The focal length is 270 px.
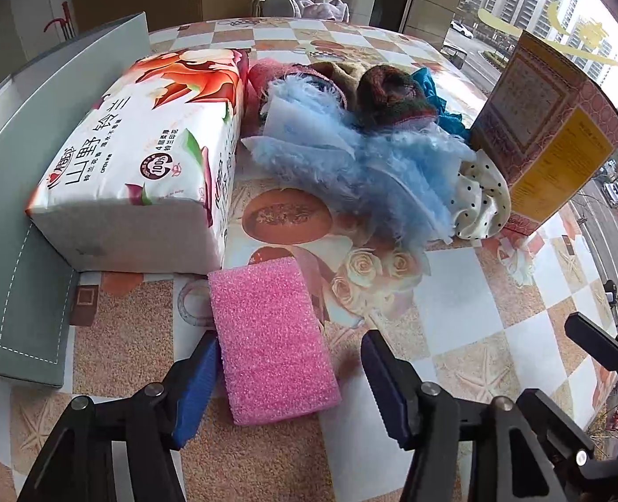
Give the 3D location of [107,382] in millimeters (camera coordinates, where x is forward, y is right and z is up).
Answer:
(98, -102, -66)

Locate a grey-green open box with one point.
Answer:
(11,230)

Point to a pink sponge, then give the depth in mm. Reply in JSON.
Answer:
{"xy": [272, 341], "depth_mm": 103}

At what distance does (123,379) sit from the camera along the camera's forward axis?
0.332ft

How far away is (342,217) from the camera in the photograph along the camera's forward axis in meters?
0.166

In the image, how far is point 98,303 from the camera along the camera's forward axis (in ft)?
0.385

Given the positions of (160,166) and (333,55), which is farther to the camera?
(333,55)

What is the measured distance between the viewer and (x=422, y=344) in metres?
0.132

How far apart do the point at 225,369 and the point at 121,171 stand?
8.7 centimetres

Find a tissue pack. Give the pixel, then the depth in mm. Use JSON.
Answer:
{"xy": [135, 164], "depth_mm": 83}

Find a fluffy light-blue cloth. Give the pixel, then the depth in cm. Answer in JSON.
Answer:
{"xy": [365, 160], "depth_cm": 13.9}

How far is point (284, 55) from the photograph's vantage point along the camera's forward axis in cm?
28.6

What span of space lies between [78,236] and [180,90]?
3.40 inches

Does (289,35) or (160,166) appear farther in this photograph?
(289,35)

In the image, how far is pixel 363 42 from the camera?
1.182 feet

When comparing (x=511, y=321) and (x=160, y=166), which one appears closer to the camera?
(x=160, y=166)

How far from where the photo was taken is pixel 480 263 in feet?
0.547

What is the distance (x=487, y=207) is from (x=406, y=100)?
0.278 feet

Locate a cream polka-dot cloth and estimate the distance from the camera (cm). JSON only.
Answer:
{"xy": [484, 199], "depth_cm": 14.8}

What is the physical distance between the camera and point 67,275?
0.358ft

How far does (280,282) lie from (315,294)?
3.1 centimetres

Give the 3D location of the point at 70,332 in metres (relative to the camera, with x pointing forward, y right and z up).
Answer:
(0.105, -0.136, -0.045)
